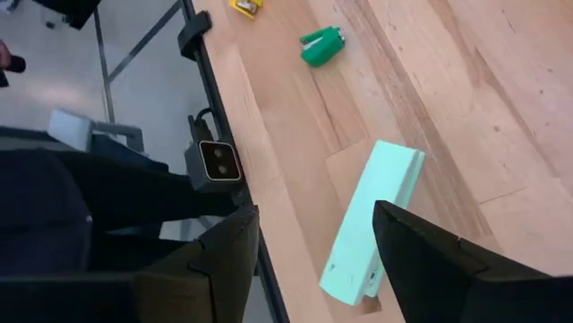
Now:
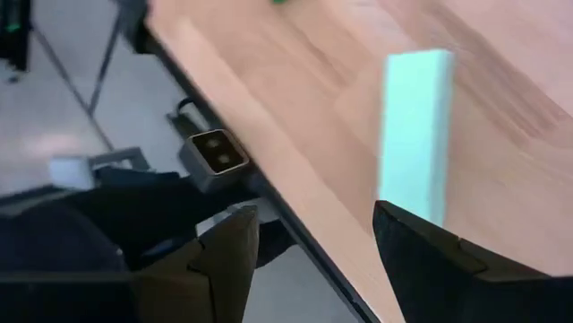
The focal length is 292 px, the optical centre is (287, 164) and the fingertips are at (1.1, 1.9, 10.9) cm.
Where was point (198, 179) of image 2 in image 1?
[194, 179]
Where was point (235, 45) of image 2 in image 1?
[267, 84]
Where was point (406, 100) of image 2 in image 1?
[380, 177]
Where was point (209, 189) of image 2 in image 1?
[201, 190]
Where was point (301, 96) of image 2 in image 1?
[303, 143]
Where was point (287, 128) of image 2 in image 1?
[283, 164]
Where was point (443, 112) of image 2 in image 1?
[405, 193]
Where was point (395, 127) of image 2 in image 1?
[364, 194]
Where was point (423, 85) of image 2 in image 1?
[394, 170]
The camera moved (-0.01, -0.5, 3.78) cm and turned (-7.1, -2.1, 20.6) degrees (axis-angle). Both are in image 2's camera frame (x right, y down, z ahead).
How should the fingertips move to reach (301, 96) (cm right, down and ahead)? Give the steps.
Same point in image 1: (303, 143)
Lens distortion: small
Corrected for the turn = (303, 143) rotated by (7.1, 2.1, -20.6) degrees = (299, 100)
Parallax in y = 100 - 96 = 4 px, too small to triangulate
Estimated depth ≈ 23.2 cm
Right of the camera = (x - centre x) * depth / focal length = (301 - 287) * 23.2 / 292 = 1.1 cm
Down from the camera = (y - centre y) * depth / focal length = (96 - 164) * 23.2 / 292 = -5.4 cm
Offset = (right, down, depth) - fingertips = (1.1, -5.4, 23.2) - (1.1, 1.9, 10.9) = (0.0, -7.3, 12.3) cm
Is that point where the fingertips would close? no
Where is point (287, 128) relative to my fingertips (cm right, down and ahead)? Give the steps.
Same point in image 1: (283, 164)
Lens distortion: small
Corrected for the turn = (283, 164) rotated by (7.1, 2.1, -20.6) degrees = (287, 128)
Parallax in x = 287 - 287 = 0 px, too small to triangulate
Estimated depth ≈ 24.5 cm
Right of the camera = (x - centre x) * depth / focal length = (287 - 287) * 24.5 / 292 = 0.0 cm
Down from the camera = (y - centre y) * depth / focal length = (128 - 164) * 24.5 / 292 = -3.0 cm
Offset = (right, down, depth) - fingertips = (0.0, -3.0, 24.5) - (1.1, 1.9, 10.9) = (-1.1, -4.9, 13.6) cm
Is that point where the fingertips would close? no
